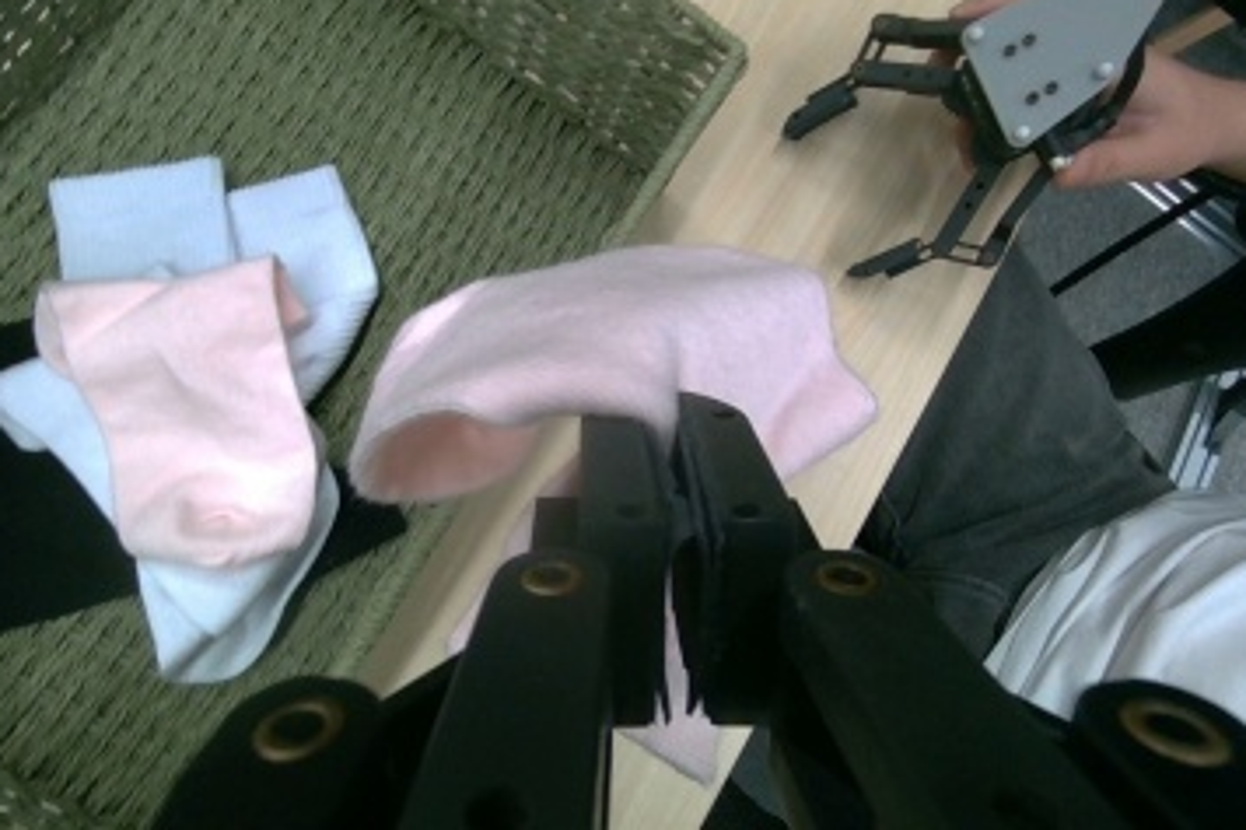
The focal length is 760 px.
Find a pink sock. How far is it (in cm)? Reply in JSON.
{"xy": [169, 348], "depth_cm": 28.4}
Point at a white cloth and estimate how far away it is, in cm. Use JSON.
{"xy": [1174, 600], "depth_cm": 41.1}
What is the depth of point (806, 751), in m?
0.072
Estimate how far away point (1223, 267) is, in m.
1.360
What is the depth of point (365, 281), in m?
0.342
